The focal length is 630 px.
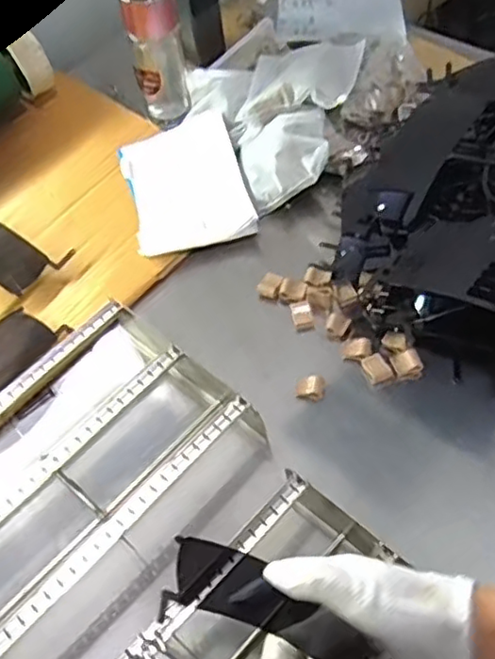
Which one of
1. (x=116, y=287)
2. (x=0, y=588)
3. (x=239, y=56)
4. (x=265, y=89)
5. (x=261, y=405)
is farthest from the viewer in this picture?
(x=239, y=56)

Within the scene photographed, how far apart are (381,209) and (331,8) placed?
1.309 ft

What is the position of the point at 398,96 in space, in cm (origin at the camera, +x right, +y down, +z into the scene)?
(17.7, -27.1, 75.6)

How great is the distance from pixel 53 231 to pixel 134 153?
0.15 metres

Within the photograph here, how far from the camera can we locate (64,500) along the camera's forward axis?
572mm

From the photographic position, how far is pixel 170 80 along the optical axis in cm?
84.1

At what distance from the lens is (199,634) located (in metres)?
0.52

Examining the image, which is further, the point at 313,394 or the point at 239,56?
the point at 239,56

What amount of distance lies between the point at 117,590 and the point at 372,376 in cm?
31.3

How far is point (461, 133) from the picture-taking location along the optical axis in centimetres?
67.3

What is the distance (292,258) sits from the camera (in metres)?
0.76

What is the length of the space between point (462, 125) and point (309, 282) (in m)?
0.23

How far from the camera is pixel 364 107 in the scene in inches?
29.16

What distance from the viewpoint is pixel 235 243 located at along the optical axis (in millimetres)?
742

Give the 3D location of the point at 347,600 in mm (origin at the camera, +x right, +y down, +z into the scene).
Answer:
(57, 156, 349)

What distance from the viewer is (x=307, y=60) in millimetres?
764

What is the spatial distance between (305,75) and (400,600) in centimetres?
59.6

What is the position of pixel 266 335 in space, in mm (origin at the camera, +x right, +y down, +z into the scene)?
(20, 7, 668)

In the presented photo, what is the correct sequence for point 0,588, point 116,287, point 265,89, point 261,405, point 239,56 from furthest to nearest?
point 239,56, point 265,89, point 116,287, point 261,405, point 0,588

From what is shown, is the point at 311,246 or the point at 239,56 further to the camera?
the point at 239,56

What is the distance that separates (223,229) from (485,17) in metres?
1.25

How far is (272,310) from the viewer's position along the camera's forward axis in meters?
0.68

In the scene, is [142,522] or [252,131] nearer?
[142,522]
